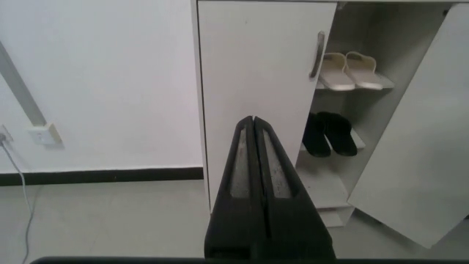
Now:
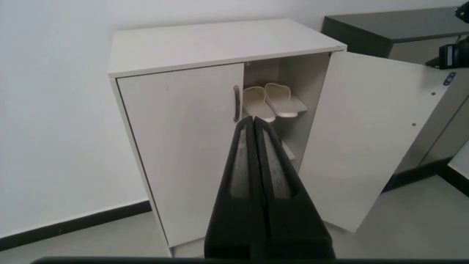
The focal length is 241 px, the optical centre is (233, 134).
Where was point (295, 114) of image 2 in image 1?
[380, 88]
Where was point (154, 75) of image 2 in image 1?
[237, 1]
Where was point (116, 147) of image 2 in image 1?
[177, 104]
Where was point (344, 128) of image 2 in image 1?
[445, 110]
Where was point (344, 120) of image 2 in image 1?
[448, 99]
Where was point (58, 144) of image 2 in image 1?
[127, 91]
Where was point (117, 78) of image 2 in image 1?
[198, 1]
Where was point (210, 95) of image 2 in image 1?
[291, 38]
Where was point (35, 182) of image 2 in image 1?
[102, 126]
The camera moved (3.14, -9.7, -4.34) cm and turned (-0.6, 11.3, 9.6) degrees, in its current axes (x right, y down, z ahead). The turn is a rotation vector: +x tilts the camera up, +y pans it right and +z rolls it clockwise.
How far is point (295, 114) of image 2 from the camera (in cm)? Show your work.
Match in image 1: (380, 88)
Lens distortion: small
Corrected for the turn = (380, 88) rotated by (0.6, -11.3, -9.6) degrees = (313, 71)
Shift in y = 71 - 114 = -43 px
Pixels from centre = 71 - 134 = -63 px
Depth = (focal length × move down - pixels from centre × move ahead) / shift = (241 × (-9.7) - (-63) × (-4.34)) / (-43) = (-2337.7 - 273.42) / (-43) = -2611.12 / (-43) = 60.7 cm
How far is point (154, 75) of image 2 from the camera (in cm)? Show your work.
Match in image 1: (237, 1)
Lens distortion: small
Corrected for the turn = (237, 1) rotated by (0.6, -11.3, -9.6) degrees = (166, -1)
Shift in y = -1 - 75 = -76 px
Pixels from centre = -1 - 134 = -135 px
Depth = (focal length × move down - pixels from centre × move ahead) / shift = (241 × (-9.7) - (-135) × (-4.34)) / (-76) = (-2337.7 - 585.9) / (-76) = -2923.6 / (-76) = 38.5 cm
